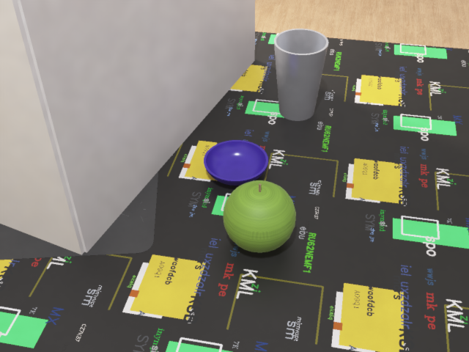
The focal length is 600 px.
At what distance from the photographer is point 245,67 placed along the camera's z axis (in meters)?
0.968

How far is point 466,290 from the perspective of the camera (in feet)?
2.076

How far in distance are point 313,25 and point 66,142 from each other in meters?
2.235

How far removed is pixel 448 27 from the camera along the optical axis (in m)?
2.631

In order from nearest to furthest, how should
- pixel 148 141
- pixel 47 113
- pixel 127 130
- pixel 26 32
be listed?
pixel 26 32
pixel 47 113
pixel 127 130
pixel 148 141

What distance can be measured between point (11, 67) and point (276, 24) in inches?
88.90

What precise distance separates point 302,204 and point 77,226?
26.9 centimetres

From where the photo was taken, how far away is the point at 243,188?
0.652m

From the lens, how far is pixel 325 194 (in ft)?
2.454

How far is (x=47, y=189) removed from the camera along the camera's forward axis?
2.052ft

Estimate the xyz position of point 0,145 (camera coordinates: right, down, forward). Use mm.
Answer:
(-241, -31, 614)

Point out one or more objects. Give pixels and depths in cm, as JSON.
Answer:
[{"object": "bowl", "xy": [235, 162], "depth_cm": 79.2}]

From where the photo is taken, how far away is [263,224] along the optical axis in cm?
62.8

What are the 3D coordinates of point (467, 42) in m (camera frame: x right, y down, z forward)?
(0.987, -0.562, 2.524)

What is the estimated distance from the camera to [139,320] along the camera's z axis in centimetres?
61.0

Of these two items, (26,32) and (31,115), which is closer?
(26,32)

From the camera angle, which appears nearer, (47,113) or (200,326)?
(47,113)

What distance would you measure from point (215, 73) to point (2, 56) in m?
0.389
